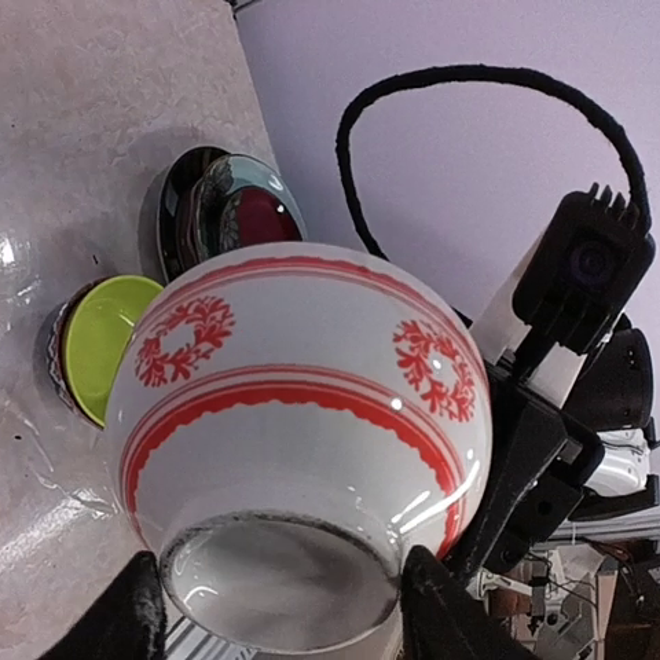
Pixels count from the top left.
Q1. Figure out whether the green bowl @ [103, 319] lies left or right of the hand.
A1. left

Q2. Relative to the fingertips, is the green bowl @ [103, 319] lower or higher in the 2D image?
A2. higher

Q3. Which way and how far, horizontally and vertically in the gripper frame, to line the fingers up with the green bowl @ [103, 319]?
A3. left by 13.0 centimetres and down by 6.1 centimetres

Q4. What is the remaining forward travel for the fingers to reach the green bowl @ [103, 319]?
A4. 26.0 centimetres

